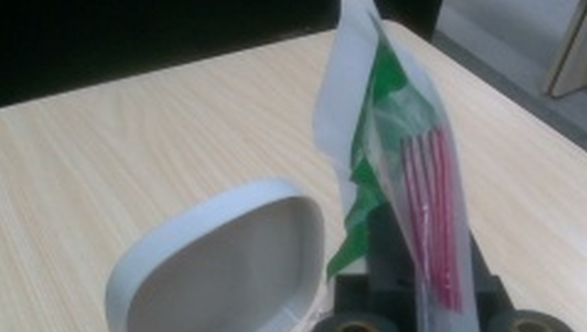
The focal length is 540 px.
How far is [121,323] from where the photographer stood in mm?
142

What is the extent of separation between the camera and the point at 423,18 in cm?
143.3

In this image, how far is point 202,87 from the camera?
51.6 cm

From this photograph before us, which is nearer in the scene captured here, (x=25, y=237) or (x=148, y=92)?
(x=25, y=237)

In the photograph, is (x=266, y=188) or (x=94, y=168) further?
(x=94, y=168)

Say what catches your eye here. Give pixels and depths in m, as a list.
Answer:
- lid [219, 286]: 0.170 m

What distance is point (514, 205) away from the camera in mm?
426

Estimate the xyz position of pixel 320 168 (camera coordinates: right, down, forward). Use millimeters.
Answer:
(24, 2, 443)

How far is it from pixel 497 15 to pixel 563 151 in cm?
196.7

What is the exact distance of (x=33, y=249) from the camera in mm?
369

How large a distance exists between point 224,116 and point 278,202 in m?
0.335

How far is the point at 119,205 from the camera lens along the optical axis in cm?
40.2

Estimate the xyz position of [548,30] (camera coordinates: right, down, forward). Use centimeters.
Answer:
(106.6, -56.6, 215.3)

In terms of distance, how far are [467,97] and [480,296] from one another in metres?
0.500

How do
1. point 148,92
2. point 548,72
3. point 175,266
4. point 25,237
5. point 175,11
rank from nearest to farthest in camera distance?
point 175,266 < point 25,237 < point 148,92 < point 175,11 < point 548,72

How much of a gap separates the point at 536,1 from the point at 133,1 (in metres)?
2.016

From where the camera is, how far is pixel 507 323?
68 millimetres

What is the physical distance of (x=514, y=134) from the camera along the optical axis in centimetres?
50.1
